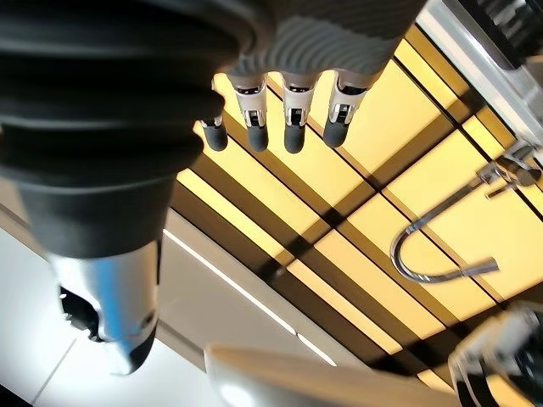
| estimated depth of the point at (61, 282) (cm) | 6.8 |
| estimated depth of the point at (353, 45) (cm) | 8.0 |
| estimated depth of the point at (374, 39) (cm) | 7.9 |
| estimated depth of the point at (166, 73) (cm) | 4.9 |
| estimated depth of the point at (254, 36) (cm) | 6.2 |
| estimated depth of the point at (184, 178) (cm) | 91.7 |
